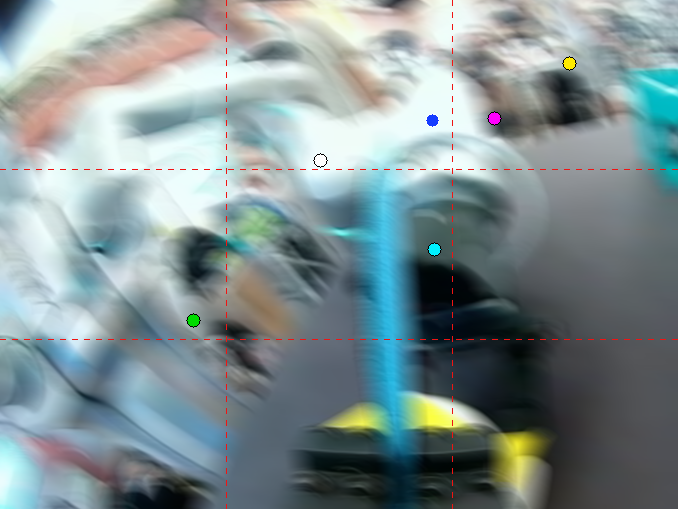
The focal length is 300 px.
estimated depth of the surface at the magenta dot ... 194 cm
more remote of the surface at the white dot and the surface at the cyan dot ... the surface at the white dot
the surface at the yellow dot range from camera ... 128 cm
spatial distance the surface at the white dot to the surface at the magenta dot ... 228 cm
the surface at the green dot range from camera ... 222 cm
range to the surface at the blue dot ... 23 cm
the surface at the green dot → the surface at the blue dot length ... 247 cm
